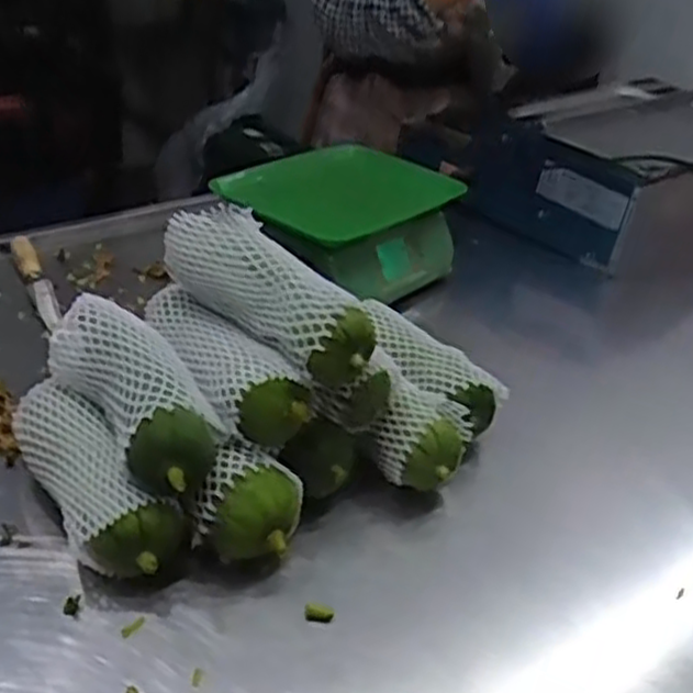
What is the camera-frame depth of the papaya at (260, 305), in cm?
68.3
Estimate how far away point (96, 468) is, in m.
0.612
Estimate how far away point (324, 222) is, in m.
0.996
